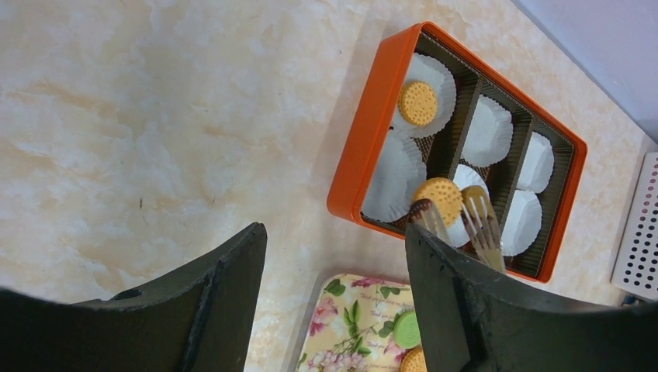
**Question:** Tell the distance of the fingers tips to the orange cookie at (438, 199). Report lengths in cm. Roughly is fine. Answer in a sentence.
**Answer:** Right now, the orange cookie at (438, 199) is 21 centimetres from the gripper tips.

